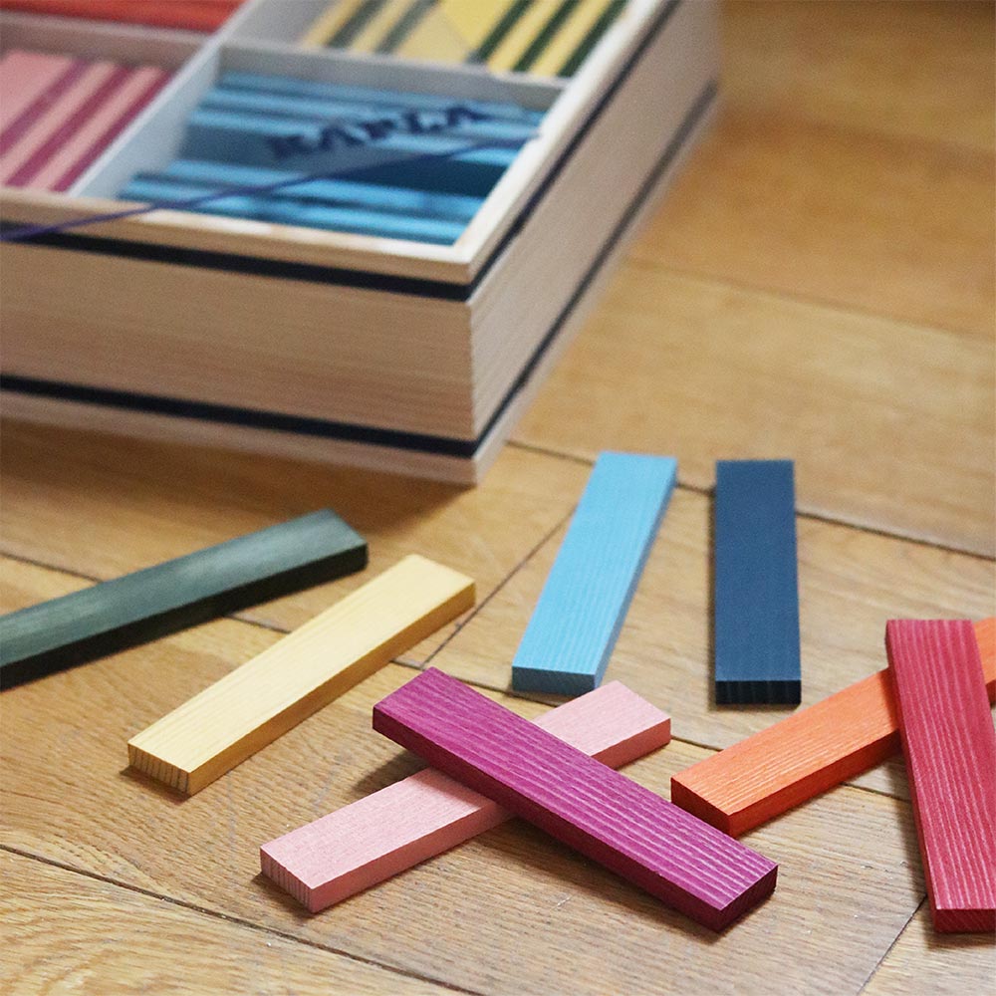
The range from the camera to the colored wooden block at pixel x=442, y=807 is 0.67 metres.
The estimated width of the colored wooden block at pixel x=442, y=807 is 0.02 metres.
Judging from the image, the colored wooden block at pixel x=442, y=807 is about 0.11 metres long.
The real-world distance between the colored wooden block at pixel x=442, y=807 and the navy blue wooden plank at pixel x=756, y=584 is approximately 0.13 metres.
